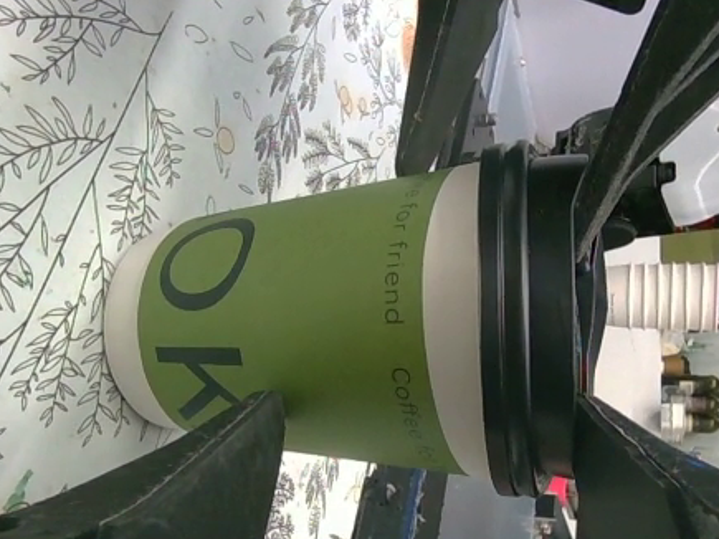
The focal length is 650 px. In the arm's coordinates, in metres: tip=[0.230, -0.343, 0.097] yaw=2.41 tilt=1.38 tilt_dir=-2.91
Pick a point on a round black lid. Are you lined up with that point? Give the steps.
Round black lid: pixel (523, 323)
Where the gripper would land if lowered vertically: (158, 399)
Error right in the image ≈ -0.013 m, after correcting for the viewing angle (in raw pixels, the point is right of the landing spot)
Error up in the image ≈ 0.018 m
Image right, in the arm's axes = (cos(yaw), sin(yaw)) = (cos(2.41), sin(2.41)) = (-0.744, 0.668)
Image up, in the arm's axes = (-sin(yaw), cos(yaw)) = (-0.668, -0.744)
Move = error right × image right + error up × image up = -0.013 × (-0.744, 0.668) + 0.018 × (-0.668, -0.744) = (-0.002, -0.022) m
Goal = tip + move = (0.230, -0.343) + (-0.002, -0.022) = (0.228, -0.365) m
Distance to move = √((-0.002)² + (-0.022)²) = 0.022 m
Lined up (within 0.02 m)? 0.022 ≥ 0.02, so no
